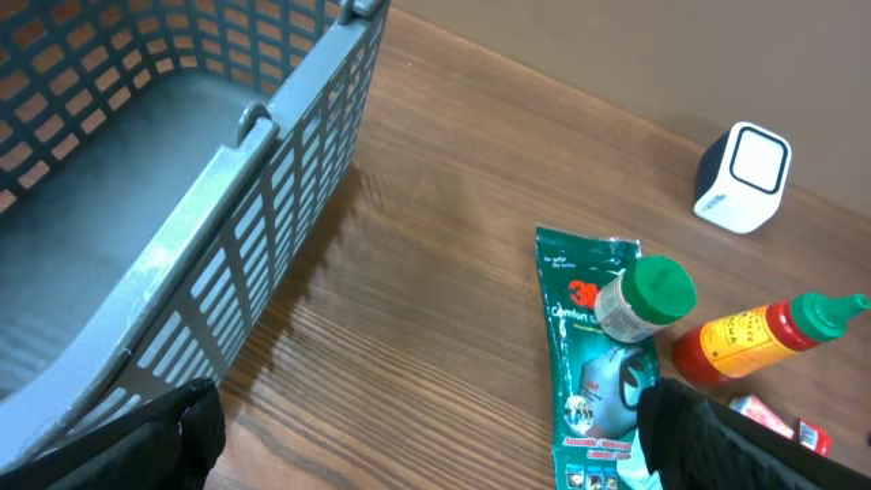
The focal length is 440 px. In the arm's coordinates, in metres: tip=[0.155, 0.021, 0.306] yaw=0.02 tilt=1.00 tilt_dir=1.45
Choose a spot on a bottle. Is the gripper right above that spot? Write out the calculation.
Bottle: pixel (745, 340)
Going straight down, the gripper lands at: (348, 475)
Offset right in the image ≈ 0.346 m
Offset up in the image ≈ 0.115 m
Image right, in the arm's axes = (cos(yaw), sin(yaw)) = (cos(0.02), sin(0.02)) = (1.000, 0.020)
Image up, in the arm's axes = (-sin(yaw), cos(yaw)) = (-0.020, 1.000)
Move = offset right · image right + offset up · image up = 0.346 · (1.000, 0.020) + 0.115 · (-0.020, 1.000) = (0.344, 0.122) m
New position = tip + move = (0.155, 0.021) + (0.344, 0.122) = (0.499, 0.143) m
Distance to move = √(0.344² + 0.122²) = 0.365 m
Lined up (within 0.02 m)? 0.365 ≥ 0.02, so no
